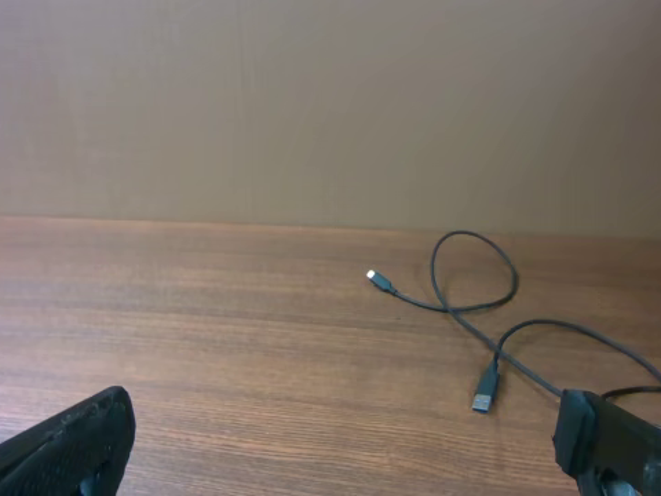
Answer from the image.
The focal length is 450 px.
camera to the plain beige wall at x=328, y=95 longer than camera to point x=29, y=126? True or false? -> False.
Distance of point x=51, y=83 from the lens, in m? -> Around 0.620 metres.
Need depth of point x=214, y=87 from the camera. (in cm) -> Around 58.4 centimetres.
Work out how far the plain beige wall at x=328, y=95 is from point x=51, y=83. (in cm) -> Around 38.1 centimetres.
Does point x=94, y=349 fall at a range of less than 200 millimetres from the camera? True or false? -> False.
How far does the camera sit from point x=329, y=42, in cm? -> Around 53.5 centimetres.
